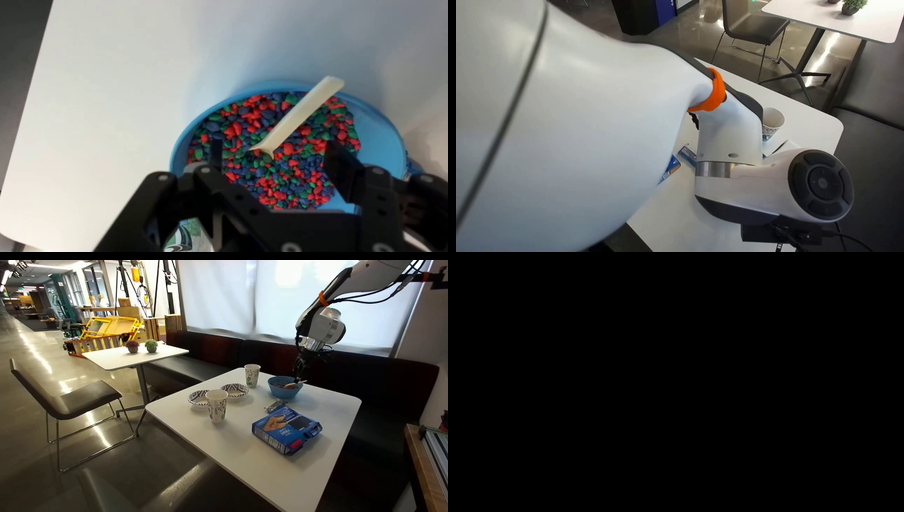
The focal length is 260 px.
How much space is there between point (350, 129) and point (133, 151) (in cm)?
21.8

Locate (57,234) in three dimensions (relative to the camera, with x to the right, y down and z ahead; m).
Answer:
(-0.267, 0.170, 0.408)

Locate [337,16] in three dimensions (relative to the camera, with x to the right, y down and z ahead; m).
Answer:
(0.081, -0.080, 0.186)

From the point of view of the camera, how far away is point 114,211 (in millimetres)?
358

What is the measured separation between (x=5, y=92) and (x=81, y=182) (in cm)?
13.0

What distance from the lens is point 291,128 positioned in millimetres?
169

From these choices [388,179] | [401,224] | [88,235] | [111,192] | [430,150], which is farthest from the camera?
[88,235]

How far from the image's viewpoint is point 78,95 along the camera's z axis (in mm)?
243

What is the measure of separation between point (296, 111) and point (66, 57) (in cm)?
19.9

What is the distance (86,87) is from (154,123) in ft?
0.224

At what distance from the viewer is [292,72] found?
214 millimetres

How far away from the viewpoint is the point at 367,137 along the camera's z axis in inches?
8.05

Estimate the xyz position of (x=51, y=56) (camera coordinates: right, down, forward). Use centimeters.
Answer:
(-15.0, -6.1, 22.1)

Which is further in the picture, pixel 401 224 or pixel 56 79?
pixel 56 79

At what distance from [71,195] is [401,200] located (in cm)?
36.9

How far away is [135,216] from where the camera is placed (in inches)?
3.55

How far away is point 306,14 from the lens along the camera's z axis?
0.612ft

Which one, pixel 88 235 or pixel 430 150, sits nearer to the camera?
pixel 430 150

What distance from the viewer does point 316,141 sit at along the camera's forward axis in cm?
21.5

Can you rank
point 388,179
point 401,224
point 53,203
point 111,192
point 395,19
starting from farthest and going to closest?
point 53,203 > point 111,192 > point 395,19 > point 388,179 > point 401,224

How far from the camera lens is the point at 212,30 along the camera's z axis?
0.198m

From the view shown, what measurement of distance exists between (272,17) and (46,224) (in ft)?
1.421

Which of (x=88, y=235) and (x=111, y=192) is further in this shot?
(x=88, y=235)
